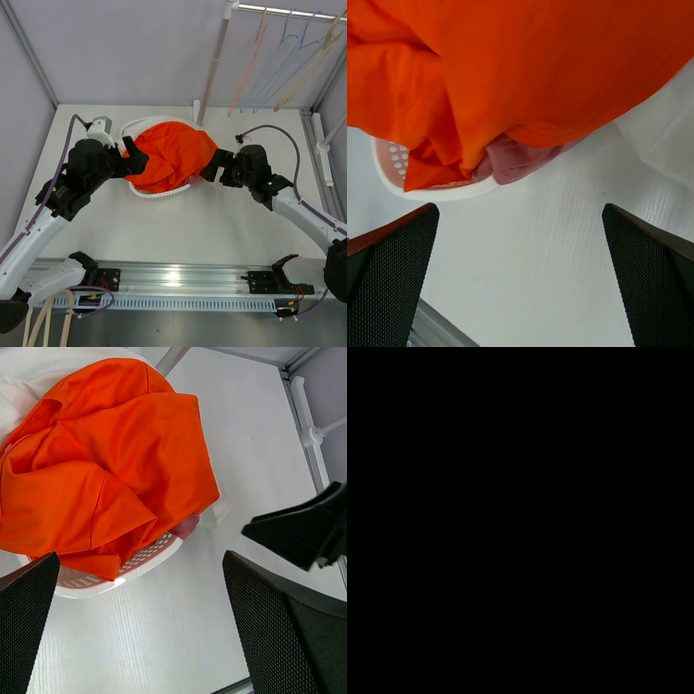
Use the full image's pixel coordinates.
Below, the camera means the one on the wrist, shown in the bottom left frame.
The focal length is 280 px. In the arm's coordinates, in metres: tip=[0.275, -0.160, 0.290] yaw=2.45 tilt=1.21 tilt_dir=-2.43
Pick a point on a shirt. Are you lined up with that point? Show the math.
Shirt: pixel (104, 471)
Spot straight below the gripper: (70, 584)
Error right in the image ≈ 0.025 m
Error up in the image ≈ 0.133 m
Image right, in the arm's axes = (cos(yaw), sin(yaw)) = (cos(2.45), sin(2.45)) = (-0.770, 0.638)
Image up, in the arm's axes = (-sin(yaw), cos(yaw)) = (-0.638, -0.770)
Move = error right × image right + error up × image up = 0.025 × (-0.770, 0.638) + 0.133 × (-0.638, -0.770) = (-0.104, -0.086) m
New position = tip + move = (0.275, -0.160) + (-0.104, -0.086) = (0.171, -0.246) m
Length of the move = √((-0.104)² + (-0.086)²) = 0.135 m
Lined up (within 0.02 m)? 0.135 ≥ 0.02, so no
